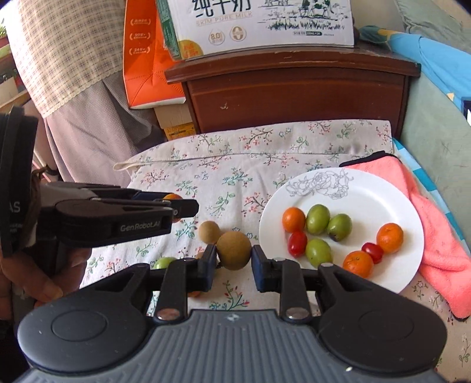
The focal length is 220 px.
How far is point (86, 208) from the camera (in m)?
0.100
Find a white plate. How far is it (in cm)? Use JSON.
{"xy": [373, 202], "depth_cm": 24.5}
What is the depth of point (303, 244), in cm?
21.7
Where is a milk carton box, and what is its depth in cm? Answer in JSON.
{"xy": [197, 28], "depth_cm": 32.1}
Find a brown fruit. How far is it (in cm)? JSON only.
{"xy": [234, 246], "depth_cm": 13.5}
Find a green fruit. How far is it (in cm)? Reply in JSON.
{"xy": [318, 218], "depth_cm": 22.6}
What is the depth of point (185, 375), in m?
0.035
